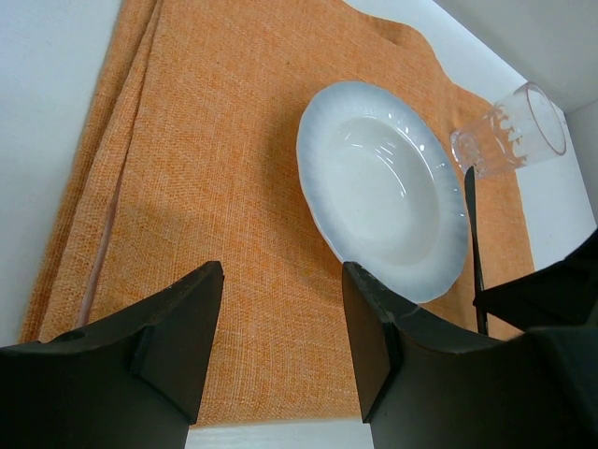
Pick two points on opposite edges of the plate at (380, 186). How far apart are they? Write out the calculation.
Real size ≈ 17.7 cm
Edges: (335, 84), (430, 300)
Size in pixels = sqrt((430 - 335)^2 + (300 - 84)^2) = 236 px
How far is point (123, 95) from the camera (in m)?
0.205
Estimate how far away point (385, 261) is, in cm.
26.9
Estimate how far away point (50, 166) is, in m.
0.193
